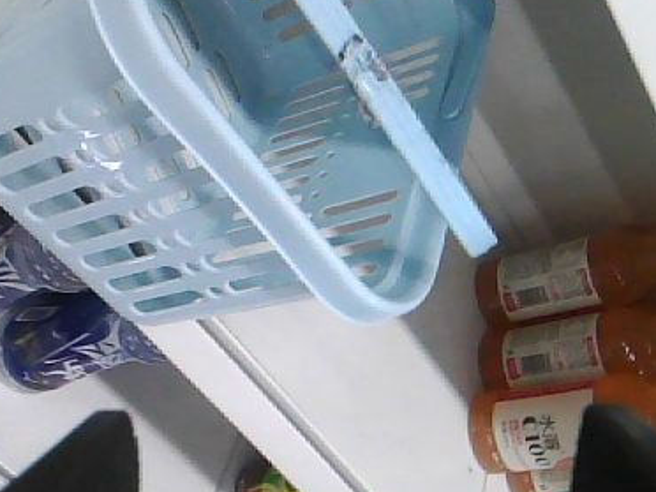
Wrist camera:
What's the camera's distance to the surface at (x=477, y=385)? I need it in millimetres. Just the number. 727
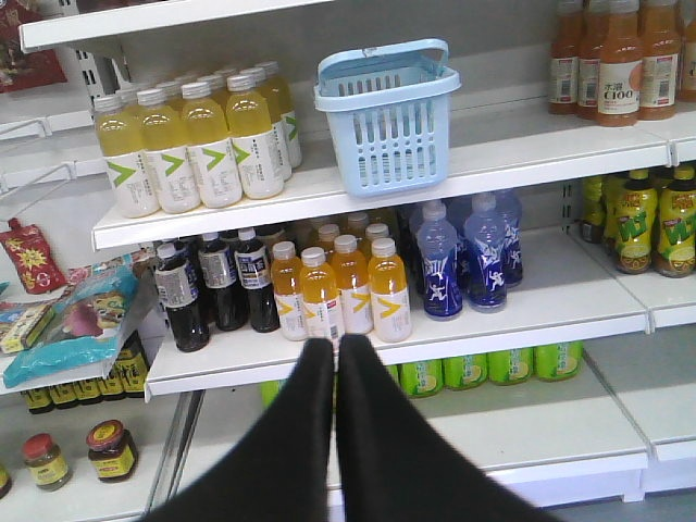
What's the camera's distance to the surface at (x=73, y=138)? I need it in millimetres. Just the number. 1102
